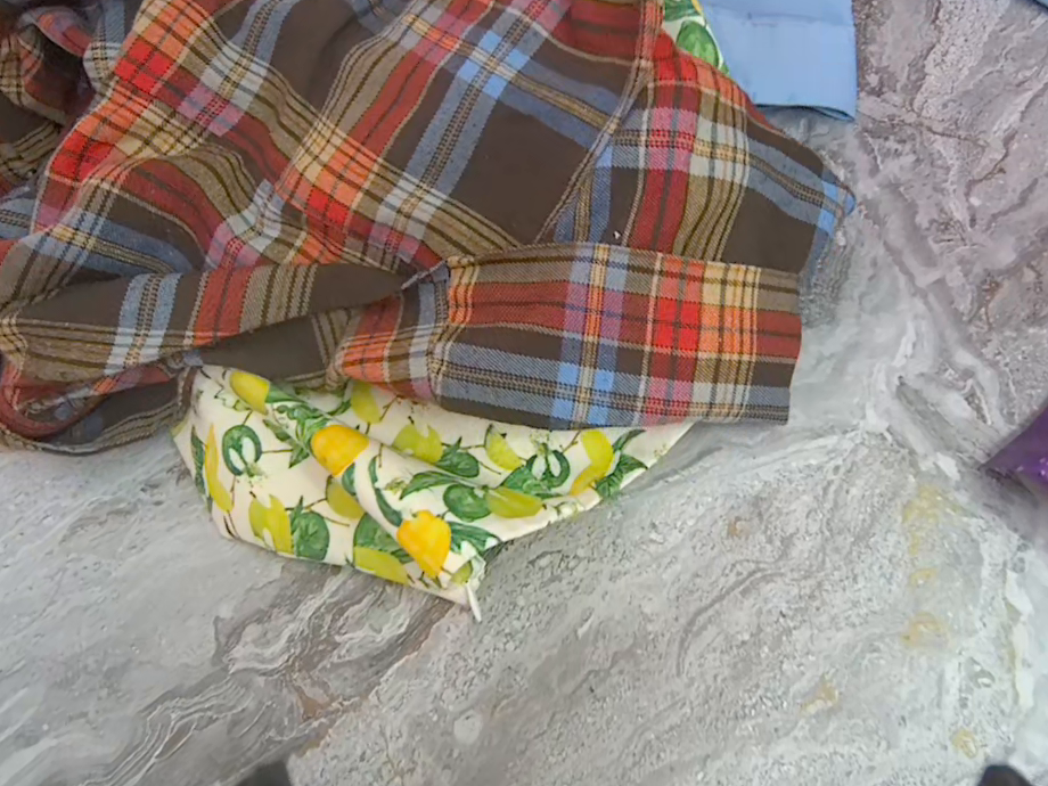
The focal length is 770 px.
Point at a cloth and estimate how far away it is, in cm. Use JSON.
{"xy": [353, 476], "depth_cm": 27.7}
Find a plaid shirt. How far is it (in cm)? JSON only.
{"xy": [308, 111], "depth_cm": 31.4}
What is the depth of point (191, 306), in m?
0.30
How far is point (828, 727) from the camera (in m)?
0.26
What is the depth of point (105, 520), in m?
0.34
